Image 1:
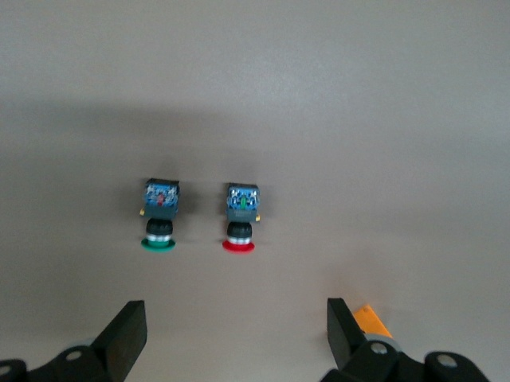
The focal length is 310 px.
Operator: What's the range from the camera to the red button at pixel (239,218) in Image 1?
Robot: 34.7 cm
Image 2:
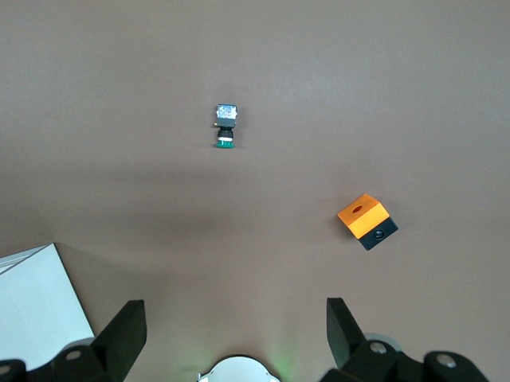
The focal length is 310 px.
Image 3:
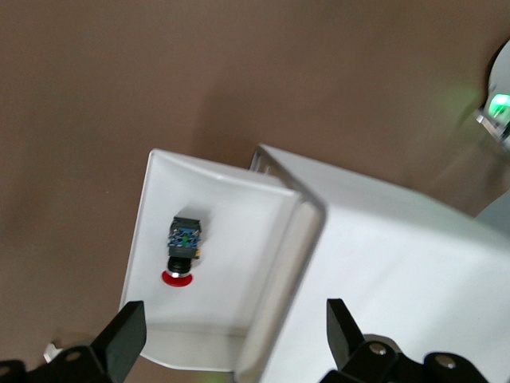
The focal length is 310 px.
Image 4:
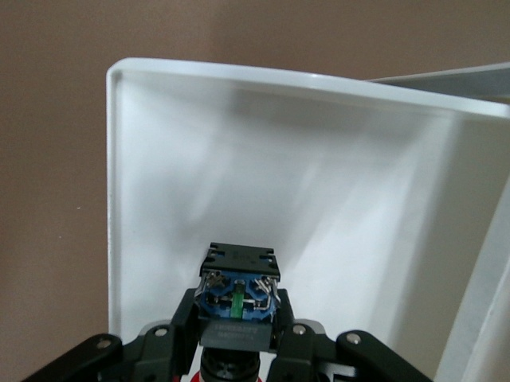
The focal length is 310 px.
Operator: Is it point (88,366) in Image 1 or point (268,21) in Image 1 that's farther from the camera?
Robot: point (268,21) in Image 1
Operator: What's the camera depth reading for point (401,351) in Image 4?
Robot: 20.1 cm
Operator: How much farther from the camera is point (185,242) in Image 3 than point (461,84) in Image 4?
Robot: 21.0 cm
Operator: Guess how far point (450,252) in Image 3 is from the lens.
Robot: 31.7 cm
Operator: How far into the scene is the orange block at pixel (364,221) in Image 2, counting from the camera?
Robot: 56.1 cm
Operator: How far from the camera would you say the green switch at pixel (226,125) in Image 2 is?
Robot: 56.5 cm
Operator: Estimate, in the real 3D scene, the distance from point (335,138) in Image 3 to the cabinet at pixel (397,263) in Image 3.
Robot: 29.4 cm
